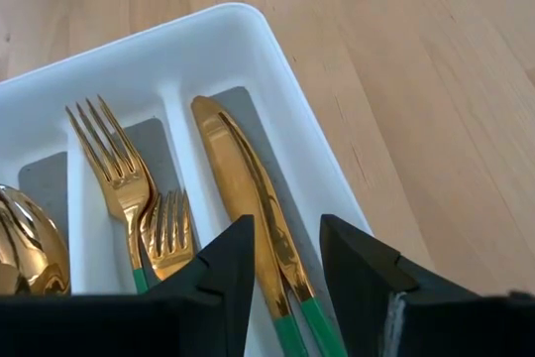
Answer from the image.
Operator: A stop to keep the slim green handle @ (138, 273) from being shoved away by the gripper should go on which side of the slim green handle, left or right, in the camera's view?
Robot: Left
Operator: Does the slim green handle appear somewhere other than right of the photo's centre?
Robot: Yes
